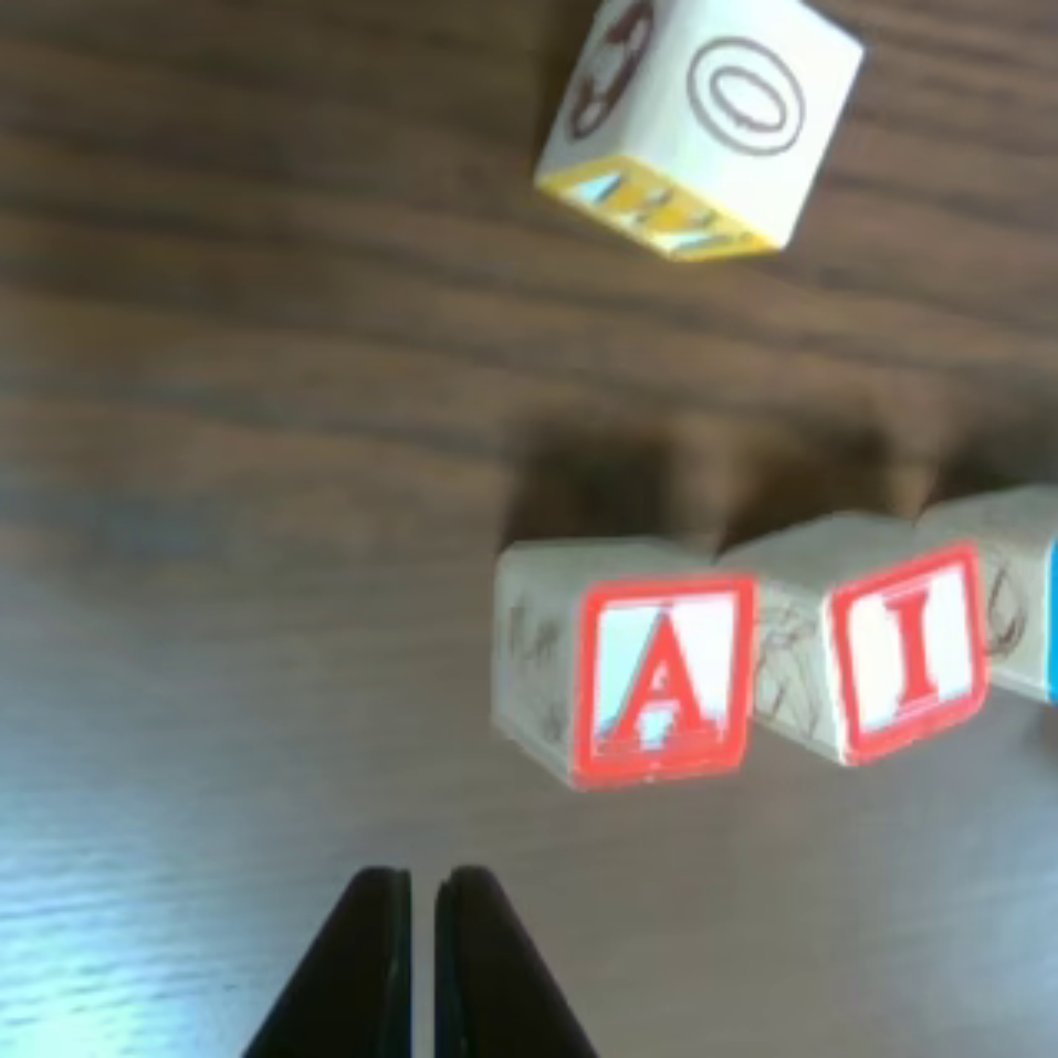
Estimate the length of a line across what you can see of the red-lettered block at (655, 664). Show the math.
True size ≈ 4.0 cm
Endpoints: (495, 664), (751, 664)
Apparent size = 751 - 495 = 256 px
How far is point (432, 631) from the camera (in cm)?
17.8
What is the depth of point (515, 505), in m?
0.178
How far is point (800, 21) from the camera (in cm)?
14.7
